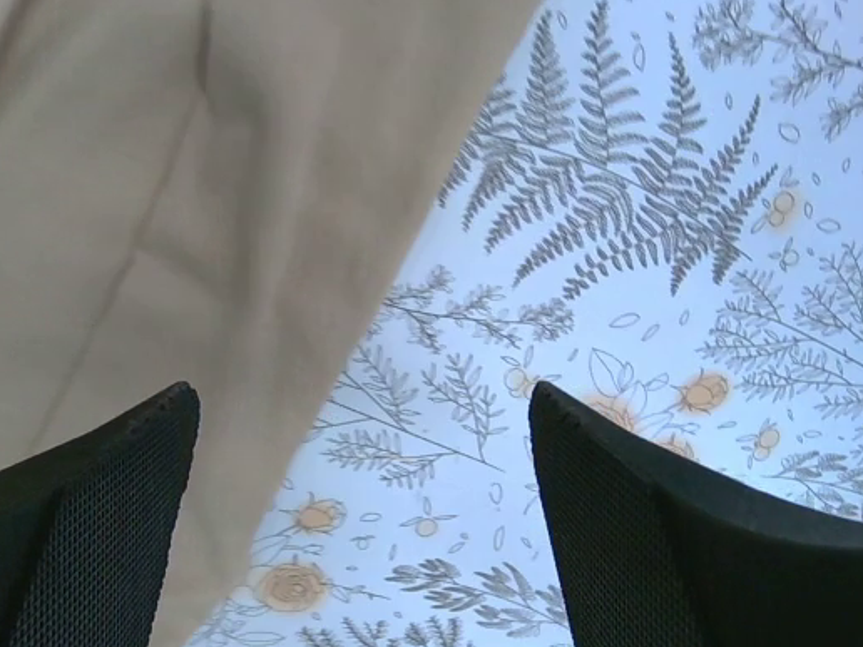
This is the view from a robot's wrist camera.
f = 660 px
(1) How far must the arm move sideways so the gripper is aligned with the tan cloth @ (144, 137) (inches)? Use a full sentence.
Solution: The lateral offset of the tan cloth from the gripper fingertips is 2.8in left.
(2) Distance, please: fingertips to the fabric @ (405, 522). Answer in inches. Tell me briefly.
Solution: The fabric @ (405, 522) sits 6.0in from the gripper's fingertips.
